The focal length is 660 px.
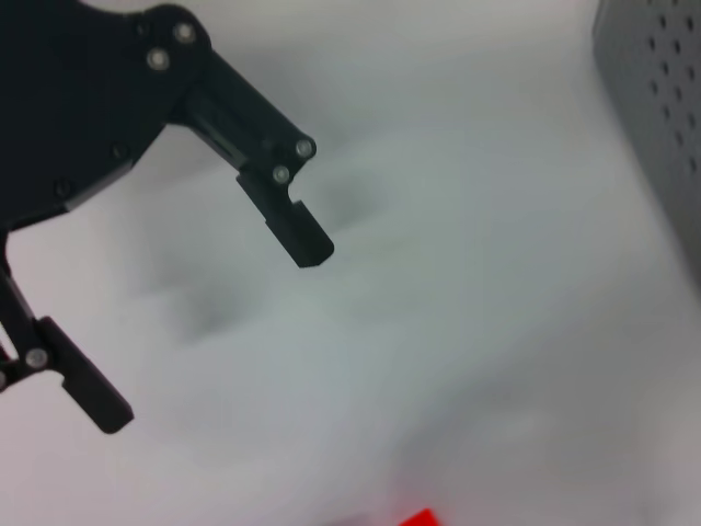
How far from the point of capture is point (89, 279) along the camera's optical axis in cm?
24.7

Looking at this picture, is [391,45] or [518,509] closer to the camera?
[518,509]

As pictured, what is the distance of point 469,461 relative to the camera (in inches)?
8.40

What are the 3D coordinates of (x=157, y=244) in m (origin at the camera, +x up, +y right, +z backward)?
(0.008, -0.075, -0.251)

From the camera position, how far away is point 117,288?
0.24 m

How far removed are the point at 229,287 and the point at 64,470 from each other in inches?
3.19

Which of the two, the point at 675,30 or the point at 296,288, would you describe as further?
the point at 296,288

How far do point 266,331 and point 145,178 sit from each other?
0.08m

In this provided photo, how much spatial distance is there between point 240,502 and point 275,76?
166 mm

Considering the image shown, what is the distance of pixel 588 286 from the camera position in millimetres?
232

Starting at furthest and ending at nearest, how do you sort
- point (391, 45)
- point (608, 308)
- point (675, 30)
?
point (391, 45) → point (608, 308) → point (675, 30)

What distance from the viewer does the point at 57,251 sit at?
0.25m

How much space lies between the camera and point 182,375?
23.1 cm

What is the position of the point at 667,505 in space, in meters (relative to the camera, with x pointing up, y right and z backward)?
(-0.073, 0.095, -0.204)

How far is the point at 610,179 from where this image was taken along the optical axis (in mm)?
246

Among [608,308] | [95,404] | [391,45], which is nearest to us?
[95,404]

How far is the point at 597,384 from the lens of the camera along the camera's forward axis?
21.9 cm

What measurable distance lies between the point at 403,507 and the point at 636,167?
14.7 centimetres

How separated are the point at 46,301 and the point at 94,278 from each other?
1.9cm

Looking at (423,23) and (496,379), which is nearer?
(496,379)

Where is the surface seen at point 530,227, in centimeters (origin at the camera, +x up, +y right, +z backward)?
(1.4, 6.3, -24.1)

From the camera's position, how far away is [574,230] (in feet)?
0.79

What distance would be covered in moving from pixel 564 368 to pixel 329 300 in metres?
0.08
